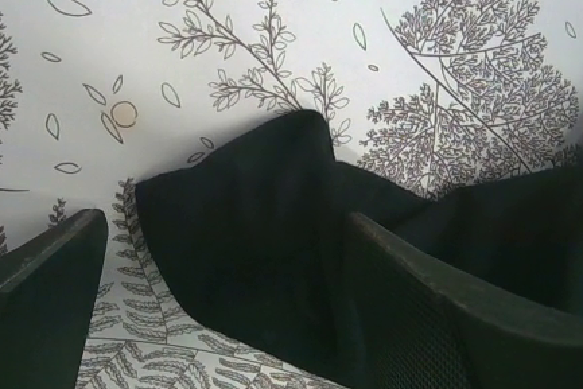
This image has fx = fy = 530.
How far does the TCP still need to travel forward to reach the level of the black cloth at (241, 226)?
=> ~0.6 centimeters
